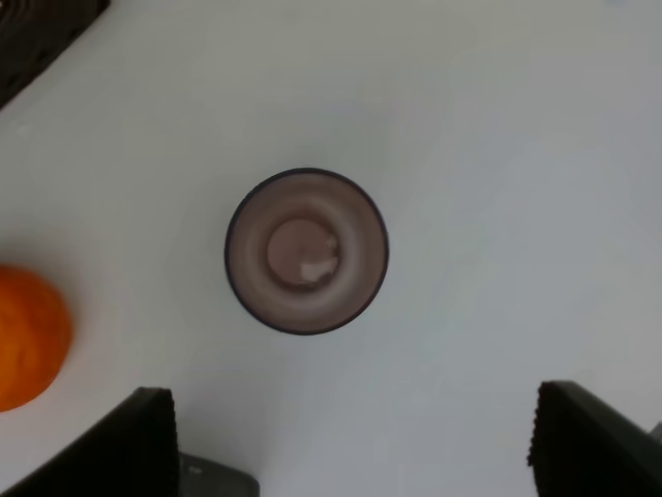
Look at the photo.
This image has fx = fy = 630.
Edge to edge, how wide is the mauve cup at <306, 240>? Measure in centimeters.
~6.9 centimeters
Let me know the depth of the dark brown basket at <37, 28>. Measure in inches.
~11.0 inches
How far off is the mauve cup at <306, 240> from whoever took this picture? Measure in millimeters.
~353 millimeters
